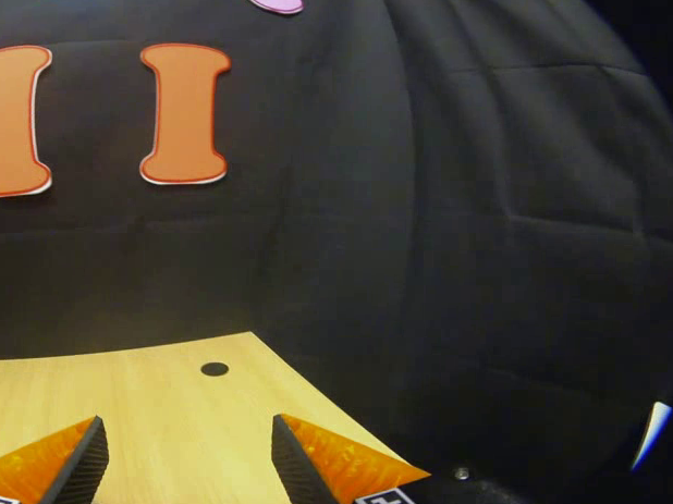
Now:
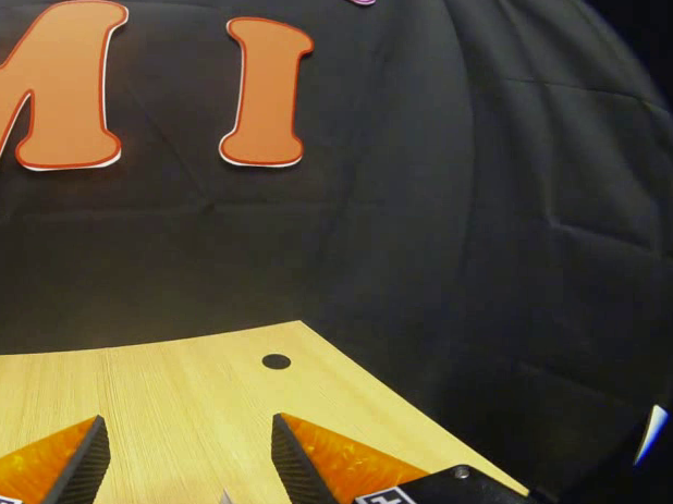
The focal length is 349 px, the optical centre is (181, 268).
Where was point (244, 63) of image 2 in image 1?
[159, 89]
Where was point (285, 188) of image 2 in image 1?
[215, 202]
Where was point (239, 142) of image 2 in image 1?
[158, 162]
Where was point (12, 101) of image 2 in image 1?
out of view
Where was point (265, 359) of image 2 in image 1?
[204, 367]
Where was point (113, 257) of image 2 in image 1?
[55, 272]
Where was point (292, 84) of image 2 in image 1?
[209, 103]
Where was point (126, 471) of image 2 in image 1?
hidden
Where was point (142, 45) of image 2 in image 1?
[67, 80]
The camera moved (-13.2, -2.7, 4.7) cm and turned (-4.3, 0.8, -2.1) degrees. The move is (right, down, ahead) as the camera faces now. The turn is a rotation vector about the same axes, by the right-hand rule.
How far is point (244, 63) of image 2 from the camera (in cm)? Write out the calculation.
Match in image 1: (159, 89)
Lens distortion: too large to triangulate
Depth by eye ≈ 47.1 cm
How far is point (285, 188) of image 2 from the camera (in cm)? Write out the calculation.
Match in image 1: (215, 202)
Lens distortion: too large to triangulate
Depth by eye ≈ 60.5 cm
